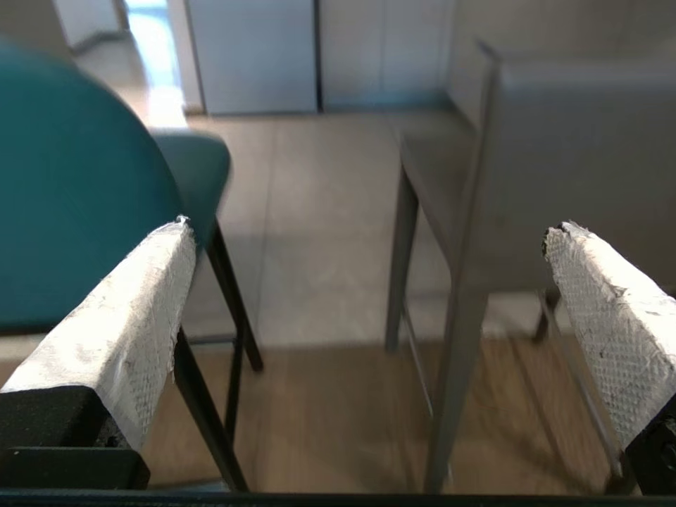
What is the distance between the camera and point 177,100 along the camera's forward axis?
277.3cm

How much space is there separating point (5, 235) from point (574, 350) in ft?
4.006

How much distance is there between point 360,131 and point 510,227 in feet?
6.479

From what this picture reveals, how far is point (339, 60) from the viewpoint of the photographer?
249.7 centimetres

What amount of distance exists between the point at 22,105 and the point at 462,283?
456 mm

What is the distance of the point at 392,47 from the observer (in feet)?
8.096

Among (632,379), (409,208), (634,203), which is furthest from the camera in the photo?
(409,208)

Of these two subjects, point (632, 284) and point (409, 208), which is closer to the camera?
point (632, 284)

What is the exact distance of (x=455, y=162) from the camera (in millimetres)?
750

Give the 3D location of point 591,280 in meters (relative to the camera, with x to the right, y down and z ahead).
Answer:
(0.057, 0.006, 0.104)

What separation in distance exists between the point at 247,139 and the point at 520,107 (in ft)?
6.685

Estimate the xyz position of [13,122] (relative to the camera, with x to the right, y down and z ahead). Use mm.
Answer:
(-238, -96, 333)

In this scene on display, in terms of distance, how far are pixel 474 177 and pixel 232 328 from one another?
3.031 ft

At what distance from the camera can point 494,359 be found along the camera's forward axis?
1154 mm

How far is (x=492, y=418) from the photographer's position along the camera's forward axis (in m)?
1.019

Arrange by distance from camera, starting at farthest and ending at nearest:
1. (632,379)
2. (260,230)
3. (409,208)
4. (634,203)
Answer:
(260,230), (409,208), (634,203), (632,379)

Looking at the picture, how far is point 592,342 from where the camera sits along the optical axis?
10.3 cm

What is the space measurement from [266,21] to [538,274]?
7.119 ft

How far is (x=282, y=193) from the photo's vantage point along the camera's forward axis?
1.859m

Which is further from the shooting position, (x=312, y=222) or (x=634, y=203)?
(x=312, y=222)

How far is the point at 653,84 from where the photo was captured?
0.409 m

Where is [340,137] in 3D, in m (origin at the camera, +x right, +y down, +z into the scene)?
(0.015, -0.579, 2.310)

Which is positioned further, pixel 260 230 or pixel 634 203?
pixel 260 230
